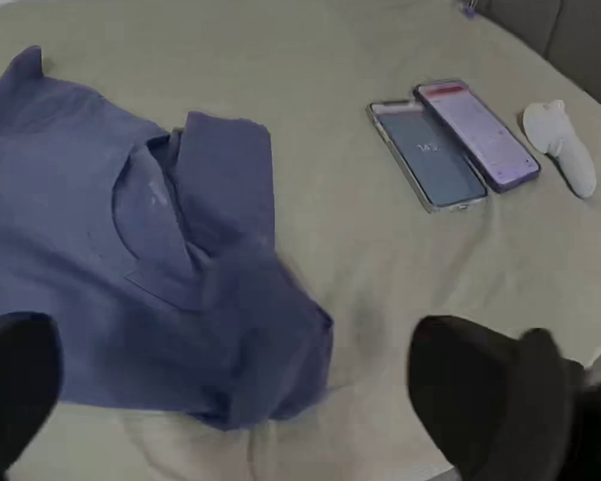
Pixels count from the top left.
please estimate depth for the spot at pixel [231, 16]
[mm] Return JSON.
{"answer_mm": 464}
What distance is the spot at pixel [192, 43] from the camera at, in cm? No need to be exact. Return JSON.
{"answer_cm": 39}
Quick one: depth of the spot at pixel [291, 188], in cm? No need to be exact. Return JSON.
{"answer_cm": 27}
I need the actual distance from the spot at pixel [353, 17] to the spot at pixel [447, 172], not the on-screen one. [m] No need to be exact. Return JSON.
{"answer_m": 0.36}
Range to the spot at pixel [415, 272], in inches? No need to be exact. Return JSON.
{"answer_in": 9}
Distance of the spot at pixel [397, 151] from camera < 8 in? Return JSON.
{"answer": false}
